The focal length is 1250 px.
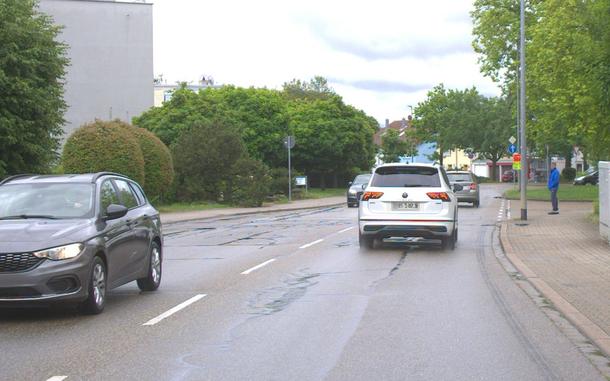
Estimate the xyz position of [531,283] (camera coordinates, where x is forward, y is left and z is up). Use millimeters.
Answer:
(16818, -3049, -1246)

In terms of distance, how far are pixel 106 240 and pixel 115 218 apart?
0.72 m

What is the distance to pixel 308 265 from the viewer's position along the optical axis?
19.5 m

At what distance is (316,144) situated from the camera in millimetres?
72351

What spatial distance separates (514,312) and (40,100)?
22501 mm

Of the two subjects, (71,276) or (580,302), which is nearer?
(71,276)

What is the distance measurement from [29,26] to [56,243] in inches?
831

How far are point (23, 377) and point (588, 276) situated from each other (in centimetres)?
1017

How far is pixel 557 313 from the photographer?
13229 mm

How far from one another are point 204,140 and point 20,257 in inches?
1505

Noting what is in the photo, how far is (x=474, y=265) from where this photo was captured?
1967 centimetres

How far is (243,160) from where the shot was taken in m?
52.1

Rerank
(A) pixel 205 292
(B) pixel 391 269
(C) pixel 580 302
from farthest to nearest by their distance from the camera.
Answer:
(B) pixel 391 269, (A) pixel 205 292, (C) pixel 580 302

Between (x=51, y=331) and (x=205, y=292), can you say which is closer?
(x=51, y=331)

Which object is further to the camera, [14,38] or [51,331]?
[14,38]

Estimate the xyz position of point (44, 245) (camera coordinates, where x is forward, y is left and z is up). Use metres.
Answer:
(12.82, 2.67, -0.56)

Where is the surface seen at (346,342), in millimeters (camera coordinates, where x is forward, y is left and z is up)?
(11041, -366, -1332)

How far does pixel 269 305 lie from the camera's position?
13954 mm

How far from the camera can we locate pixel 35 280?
12.6m

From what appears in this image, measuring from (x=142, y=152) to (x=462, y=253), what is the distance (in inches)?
953

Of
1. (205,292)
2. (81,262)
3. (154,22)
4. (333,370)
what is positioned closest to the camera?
(333,370)

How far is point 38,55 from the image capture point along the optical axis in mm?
33880

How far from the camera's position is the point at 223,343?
35.6ft
